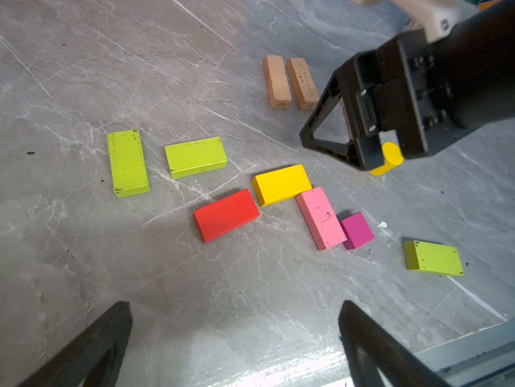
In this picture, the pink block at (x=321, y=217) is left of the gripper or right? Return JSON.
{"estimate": "right"}
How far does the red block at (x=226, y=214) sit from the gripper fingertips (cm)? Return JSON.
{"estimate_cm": 12.2}
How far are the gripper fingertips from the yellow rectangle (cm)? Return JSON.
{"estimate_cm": 16.3}
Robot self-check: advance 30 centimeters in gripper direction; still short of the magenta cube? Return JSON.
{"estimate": false}
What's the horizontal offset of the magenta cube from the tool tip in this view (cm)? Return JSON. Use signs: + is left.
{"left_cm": -13.5}
